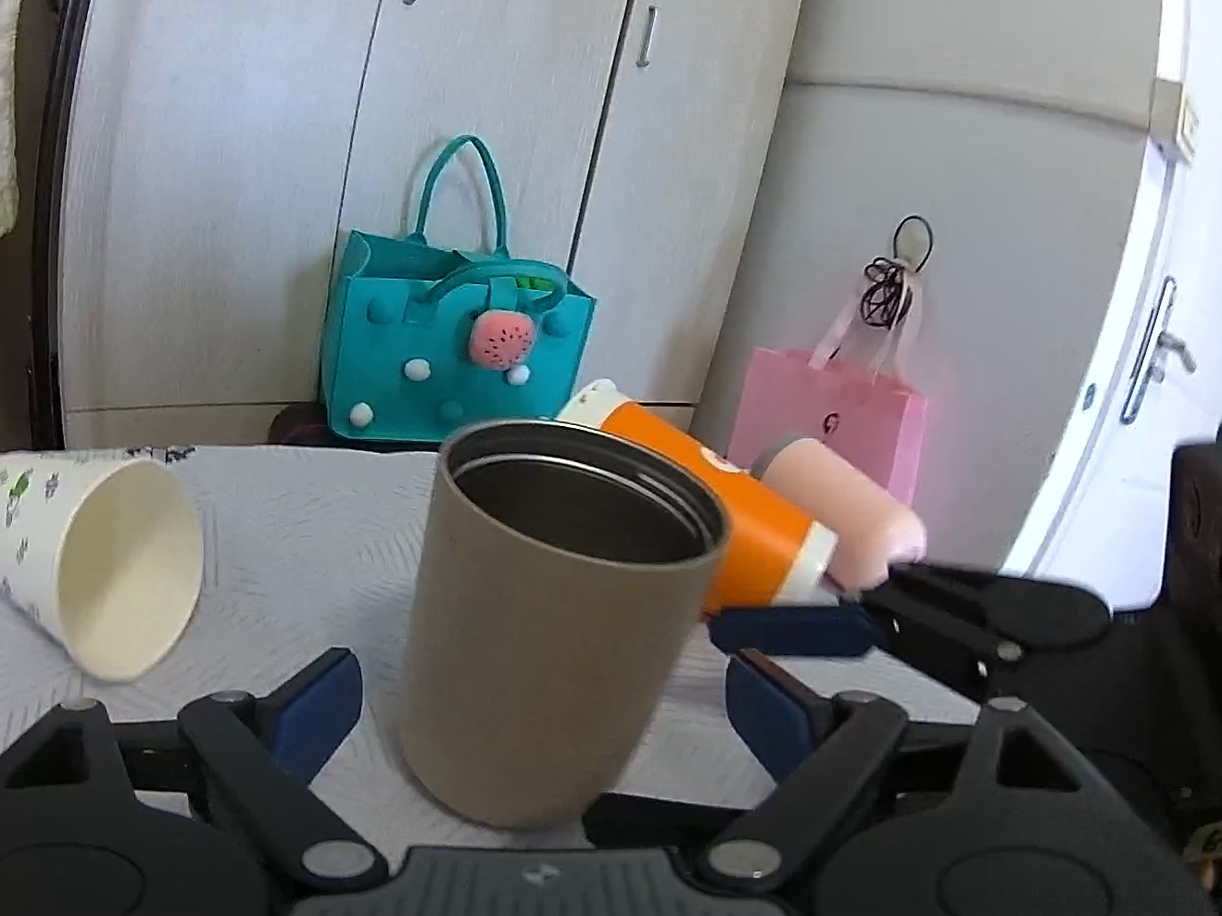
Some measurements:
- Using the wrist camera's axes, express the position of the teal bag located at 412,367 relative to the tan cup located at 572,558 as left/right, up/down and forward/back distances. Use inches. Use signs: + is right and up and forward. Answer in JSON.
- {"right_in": -5.4, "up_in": 6.0, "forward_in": 22.8}
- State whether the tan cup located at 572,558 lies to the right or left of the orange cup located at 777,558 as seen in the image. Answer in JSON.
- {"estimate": "left"}
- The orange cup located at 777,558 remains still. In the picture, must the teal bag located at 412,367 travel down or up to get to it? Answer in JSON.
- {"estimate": "down"}
